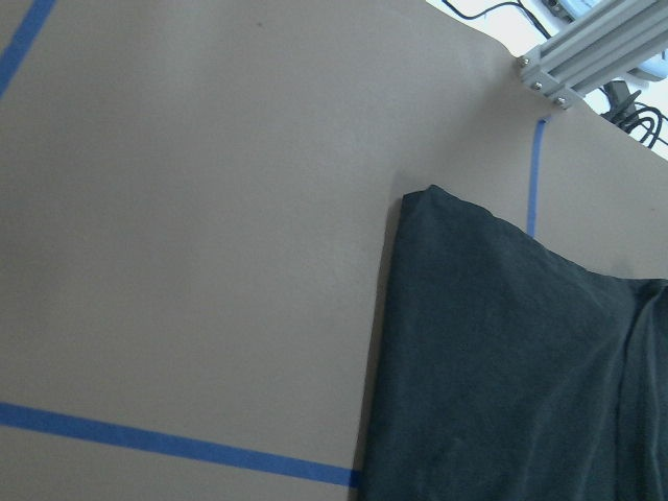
The additional distance from the camera to the point at <526, 182>, beyond the point at <108, 263>, is 18 centimeters.
The image puts the point at <487, 113> at a depth of 44 centimeters.
Along the camera's viewing axis, the point at <294, 41> is 36 centimeters out.
The 3D distance between the point at <220, 338> and the point at <487, 113> comes to 32 centimeters.
Of the point at <96, 272> and the point at <610, 154>, the more remote from the camera is the point at <610, 154>.
Straight-line distance, the point at <526, 182> to the point at <96, 272>: 36 centimeters.
The vector from the point at <610, 154> to the point at <108, 263> has a length of 50 centimeters.
